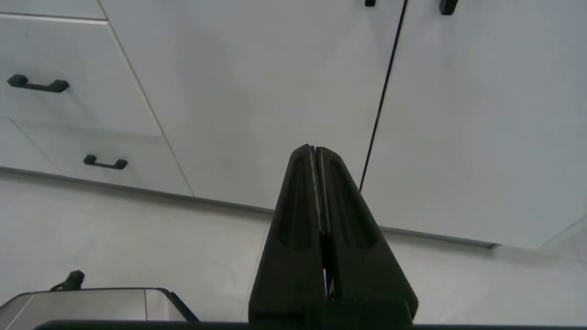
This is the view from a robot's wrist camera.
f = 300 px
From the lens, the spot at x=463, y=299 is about 26.6 inches away.
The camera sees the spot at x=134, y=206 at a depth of 32.8 inches.
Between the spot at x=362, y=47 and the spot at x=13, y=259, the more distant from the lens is the spot at x=13, y=259.
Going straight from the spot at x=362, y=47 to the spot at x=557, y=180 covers 16.1 inches.
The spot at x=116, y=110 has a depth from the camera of 21.3 inches.
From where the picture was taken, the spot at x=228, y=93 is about 18.5 inches away.
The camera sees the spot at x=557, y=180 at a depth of 19.2 inches.
